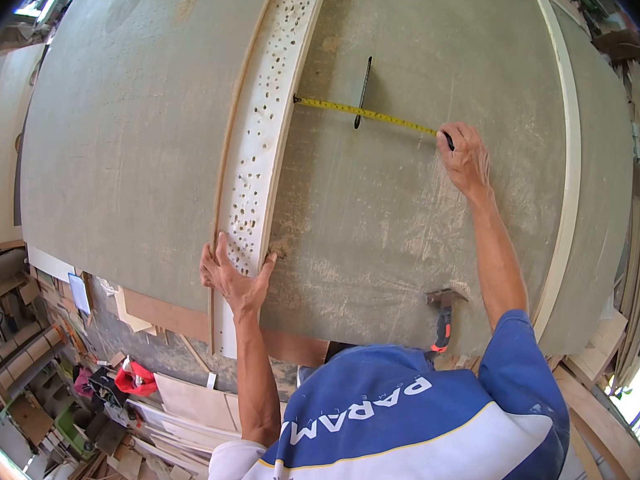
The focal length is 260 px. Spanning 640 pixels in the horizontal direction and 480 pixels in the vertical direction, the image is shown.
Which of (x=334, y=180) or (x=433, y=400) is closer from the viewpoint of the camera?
(x=433, y=400)

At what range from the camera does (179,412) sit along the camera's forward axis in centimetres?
164.9

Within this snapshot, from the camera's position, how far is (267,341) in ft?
1.798

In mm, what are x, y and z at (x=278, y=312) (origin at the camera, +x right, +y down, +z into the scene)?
(-88, 153, 524)

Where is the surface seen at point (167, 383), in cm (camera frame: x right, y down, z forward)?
(-121.4, 110.5, 151.0)

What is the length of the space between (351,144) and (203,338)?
0.556 metres

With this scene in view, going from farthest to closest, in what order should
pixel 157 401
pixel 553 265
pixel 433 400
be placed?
pixel 157 401
pixel 553 265
pixel 433 400

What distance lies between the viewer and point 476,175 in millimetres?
360

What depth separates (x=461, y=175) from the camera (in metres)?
0.370

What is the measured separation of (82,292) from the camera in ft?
4.289

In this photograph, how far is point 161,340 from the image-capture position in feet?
4.778

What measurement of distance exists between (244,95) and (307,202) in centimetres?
24.2

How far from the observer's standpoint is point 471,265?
0.487 m

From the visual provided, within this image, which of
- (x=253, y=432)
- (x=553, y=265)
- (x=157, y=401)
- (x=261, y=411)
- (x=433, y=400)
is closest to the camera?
(x=433, y=400)

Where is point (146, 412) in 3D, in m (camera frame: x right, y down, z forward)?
(-1.761, 1.699, 1.670)

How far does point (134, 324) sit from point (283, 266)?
1.620 meters

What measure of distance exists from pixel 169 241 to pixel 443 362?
1.615 m

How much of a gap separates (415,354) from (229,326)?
15.59 inches

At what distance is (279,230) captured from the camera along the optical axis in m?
0.486

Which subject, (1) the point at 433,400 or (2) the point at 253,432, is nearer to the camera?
(1) the point at 433,400

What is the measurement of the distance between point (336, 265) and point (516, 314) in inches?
13.49

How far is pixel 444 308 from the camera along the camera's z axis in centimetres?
48.7
